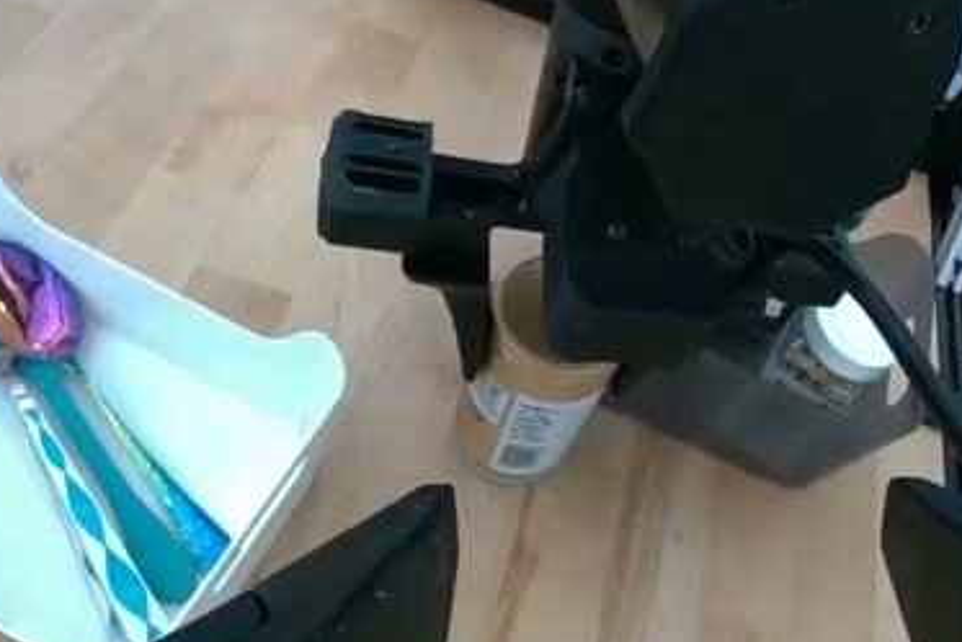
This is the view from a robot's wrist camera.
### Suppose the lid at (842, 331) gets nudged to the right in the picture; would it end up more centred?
No

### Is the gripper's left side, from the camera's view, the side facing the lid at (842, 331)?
No

